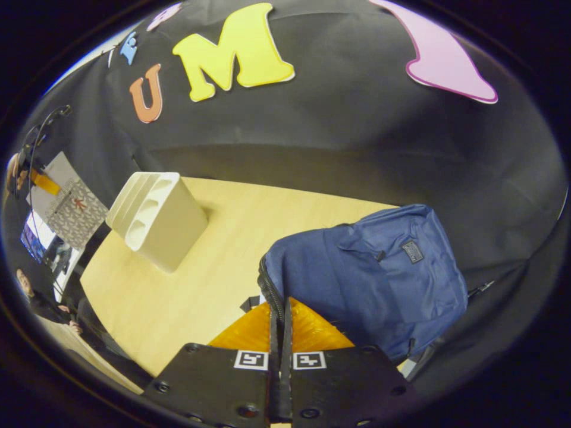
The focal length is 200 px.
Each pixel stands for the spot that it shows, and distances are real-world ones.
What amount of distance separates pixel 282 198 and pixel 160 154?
2.027ft

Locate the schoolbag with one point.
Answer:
(372, 273)

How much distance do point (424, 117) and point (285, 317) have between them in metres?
0.37

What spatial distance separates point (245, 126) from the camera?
0.44m

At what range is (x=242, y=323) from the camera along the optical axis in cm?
9.9

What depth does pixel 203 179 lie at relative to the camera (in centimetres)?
76.6

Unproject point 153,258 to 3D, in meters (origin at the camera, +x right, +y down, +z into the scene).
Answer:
(-0.317, 0.112, 0.380)

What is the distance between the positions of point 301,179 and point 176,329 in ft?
1.84

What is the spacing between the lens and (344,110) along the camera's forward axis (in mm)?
304

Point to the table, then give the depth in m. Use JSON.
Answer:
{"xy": [187, 297], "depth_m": 0.404}

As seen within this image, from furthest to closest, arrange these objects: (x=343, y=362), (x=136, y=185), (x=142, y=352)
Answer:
(x=136, y=185), (x=142, y=352), (x=343, y=362)

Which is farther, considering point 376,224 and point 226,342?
point 376,224

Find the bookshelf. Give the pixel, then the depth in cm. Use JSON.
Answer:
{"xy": [158, 217], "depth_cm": 38.0}

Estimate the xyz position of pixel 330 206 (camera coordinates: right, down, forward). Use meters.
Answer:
(0.120, -0.025, 0.517)

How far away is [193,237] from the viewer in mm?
515

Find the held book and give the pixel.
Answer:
[69, 202]

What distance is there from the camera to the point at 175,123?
1.758ft

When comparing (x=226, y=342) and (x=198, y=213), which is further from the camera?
(x=198, y=213)

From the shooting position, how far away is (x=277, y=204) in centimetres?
56.1

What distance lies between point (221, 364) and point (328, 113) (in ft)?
1.35

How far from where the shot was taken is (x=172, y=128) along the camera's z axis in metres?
0.56
